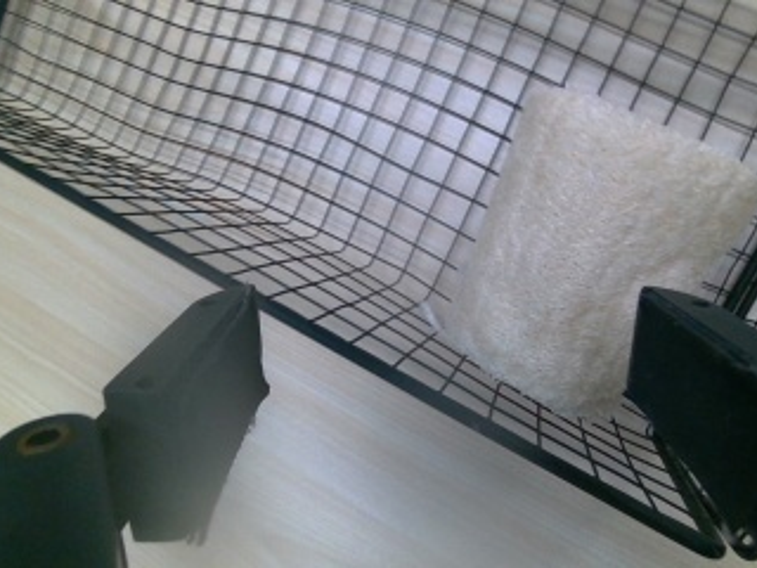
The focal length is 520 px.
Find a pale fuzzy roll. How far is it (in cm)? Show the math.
Pixel: (623, 207)
Edges: (535, 399), (655, 126)
Apparent size = sqrt((655 - 535)**2 + (399 - 126)**2) = 298 px
Real size ~ 7.1 cm
Distance from the camera = focal length * real size / apparent size = 520 * 7.1 / 298 = 12.4 cm
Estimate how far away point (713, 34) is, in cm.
17.1
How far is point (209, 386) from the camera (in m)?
0.074
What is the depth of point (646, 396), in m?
0.091
